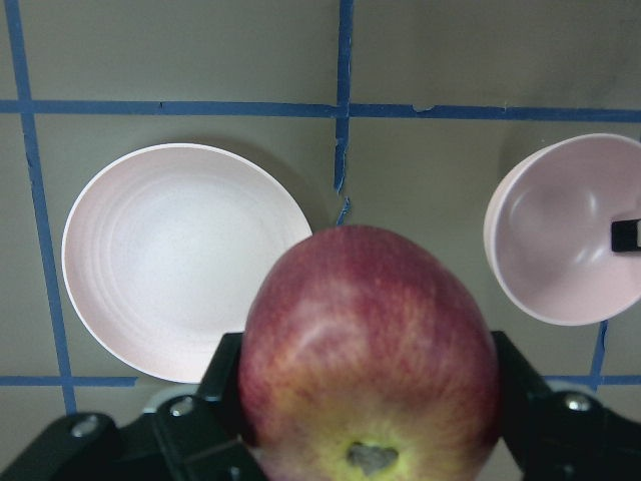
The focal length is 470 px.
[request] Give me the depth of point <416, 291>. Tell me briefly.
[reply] Around 115 mm.
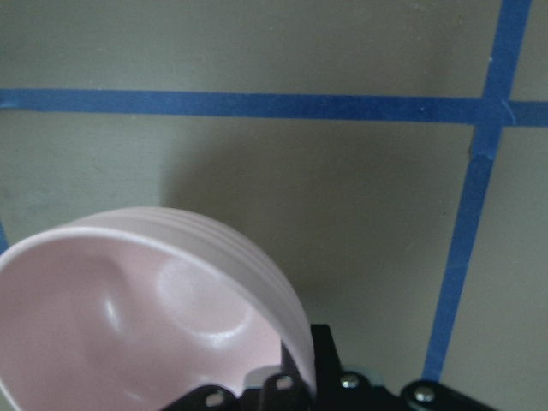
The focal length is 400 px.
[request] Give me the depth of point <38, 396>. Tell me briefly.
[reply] Around 152 mm.
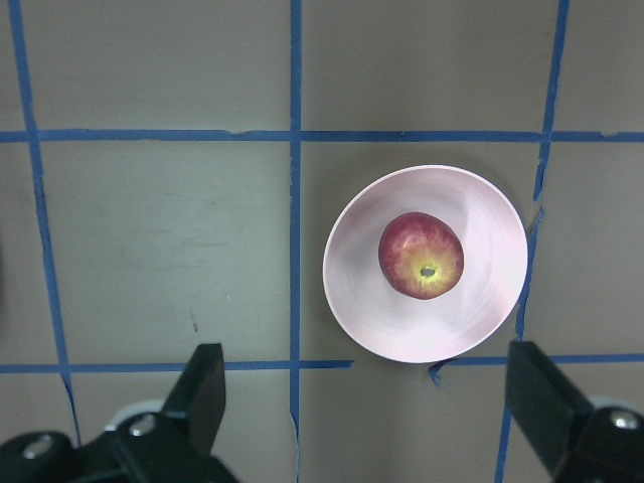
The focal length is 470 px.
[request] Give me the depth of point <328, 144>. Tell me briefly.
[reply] Around 440 mm.
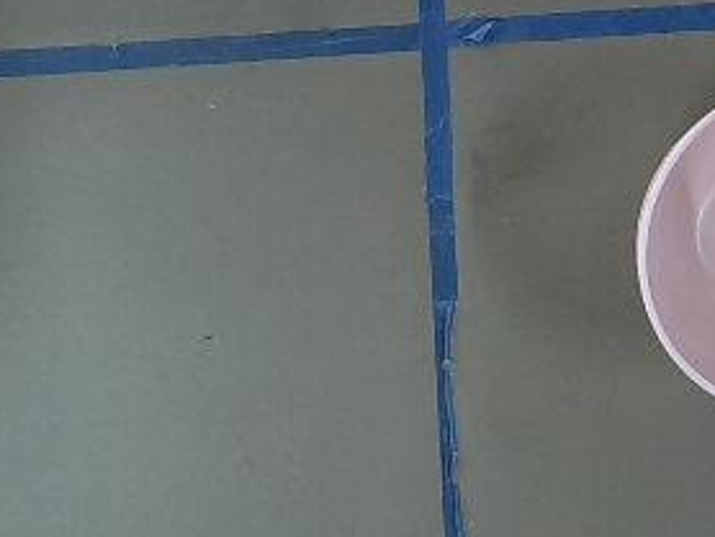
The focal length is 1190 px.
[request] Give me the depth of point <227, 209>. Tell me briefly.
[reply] Around 453 mm.
